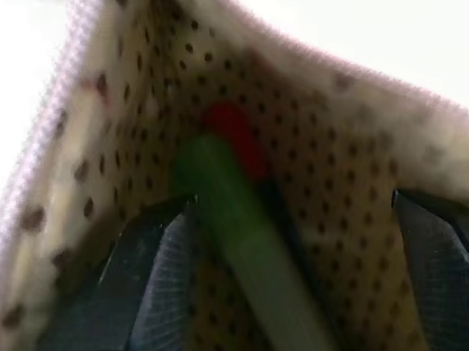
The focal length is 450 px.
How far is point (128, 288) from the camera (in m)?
0.062
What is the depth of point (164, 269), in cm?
7.0
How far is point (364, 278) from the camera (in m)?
0.127
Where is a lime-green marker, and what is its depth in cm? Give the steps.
Position in the image: (207, 172)
Edges: (252, 307), (301, 279)
Span in pixels = sqrt((301 - 252)^2 + (307 - 279)^2) = 56 px
Real span ≈ 1.6 cm
Depth = focal length * real span / span in pixels = 450 * 1.6 / 56 = 12.9 cm
